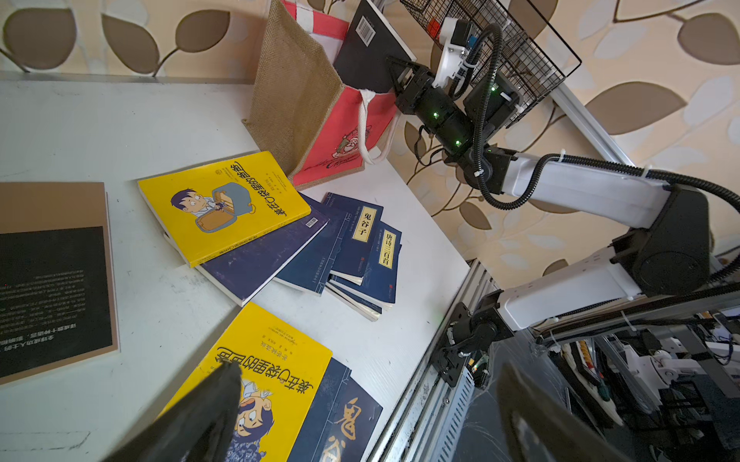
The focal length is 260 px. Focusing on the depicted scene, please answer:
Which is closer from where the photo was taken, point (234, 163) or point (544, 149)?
point (234, 163)

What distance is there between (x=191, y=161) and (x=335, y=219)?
0.267 m

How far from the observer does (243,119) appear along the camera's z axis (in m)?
0.557

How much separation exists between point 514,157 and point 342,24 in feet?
1.386

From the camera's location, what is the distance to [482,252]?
80.7 cm

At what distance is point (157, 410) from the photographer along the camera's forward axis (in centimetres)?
28.1

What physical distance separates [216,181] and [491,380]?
674 millimetres

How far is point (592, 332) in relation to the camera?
2.211 feet

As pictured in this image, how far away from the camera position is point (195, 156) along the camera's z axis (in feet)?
1.490

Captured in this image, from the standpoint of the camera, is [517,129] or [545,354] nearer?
[517,129]

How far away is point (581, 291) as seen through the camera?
15.46 inches

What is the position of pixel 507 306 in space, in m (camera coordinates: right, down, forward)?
(0.249, 0.129, 0.463)

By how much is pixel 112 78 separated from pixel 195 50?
156 mm

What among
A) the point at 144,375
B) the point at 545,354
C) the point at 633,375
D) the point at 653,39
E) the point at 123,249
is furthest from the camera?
the point at 633,375

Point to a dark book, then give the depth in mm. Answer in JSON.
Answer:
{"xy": [368, 44], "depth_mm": 520}

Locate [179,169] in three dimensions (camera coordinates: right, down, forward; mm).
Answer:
(-315, -93, 427)

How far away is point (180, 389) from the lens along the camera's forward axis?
28.8 cm

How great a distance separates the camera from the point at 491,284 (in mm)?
790
